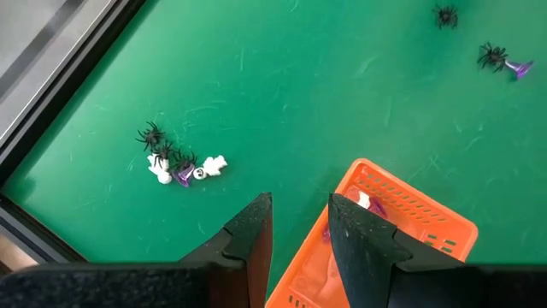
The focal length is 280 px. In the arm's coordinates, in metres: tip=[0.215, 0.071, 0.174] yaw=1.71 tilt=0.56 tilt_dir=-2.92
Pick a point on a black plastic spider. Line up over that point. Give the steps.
Black plastic spider: pixel (492, 58)
Spot straight below the gripper: (295, 211)
Gap right in the picture ~ 0.217 m
Gap up in the picture ~ 0.161 m
Picture right, in the arm's axes = (cos(yaw), sin(yaw)) = (cos(1.71), sin(1.71)) = (-0.139, 0.990)
Picture up, in the arm's axes = (-sin(yaw), cos(yaw)) = (-0.990, -0.139)
Move = gap right * picture right + gap up * picture up = 0.217 * (-0.139, 0.990) + 0.161 * (-0.990, -0.139) = (-0.190, 0.192) m
Target = tip + move = (0.215, 0.071) + (-0.190, 0.192) = (0.025, 0.263) m
Length of the move = sqrt((-0.190)**2 + 0.192**2) = 0.270 m
Lined up to begin with (within 0.02 m)? 0.270 >= 0.02, so no
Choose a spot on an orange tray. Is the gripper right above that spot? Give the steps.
Orange tray: pixel (310, 287)
Spot straight below the gripper: (295, 211)
Gap right in the picture ~ 0.013 m
Gap up in the picture ~ -0.074 m
Picture right, in the arm's axes = (cos(yaw), sin(yaw)) = (cos(1.71), sin(1.71)) = (-0.139, 0.990)
Picture up, in the arm's axes = (-sin(yaw), cos(yaw)) = (-0.990, -0.139)
Move = gap right * picture right + gap up * picture up = 0.013 * (-0.139, 0.990) + (-0.074) * (-0.990, -0.139) = (0.071, 0.023) m
Target = tip + move = (0.215, 0.071) + (0.071, 0.023) = (0.286, 0.094) m
Length of the move = sqrt(0.071**2 + 0.023**2) = 0.075 m
Lined up (within 0.02 m)? 0.075 >= 0.02, so no
